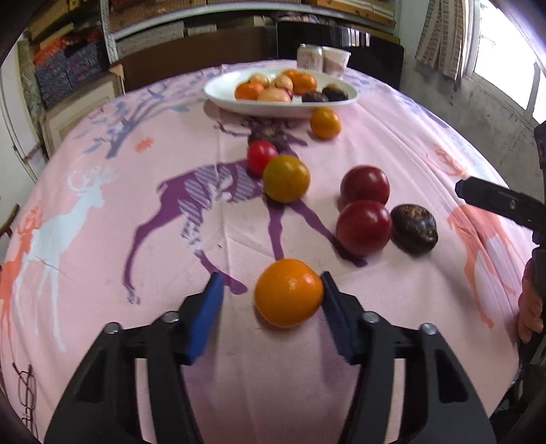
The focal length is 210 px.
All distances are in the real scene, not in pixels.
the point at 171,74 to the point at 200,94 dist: 83.3 cm
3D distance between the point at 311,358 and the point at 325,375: 1.4 cm
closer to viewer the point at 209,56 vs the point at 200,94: the point at 200,94
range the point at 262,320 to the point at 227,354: 2.9 cm
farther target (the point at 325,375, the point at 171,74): the point at 171,74
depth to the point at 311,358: 10.0 cm
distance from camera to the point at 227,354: 10.1 cm
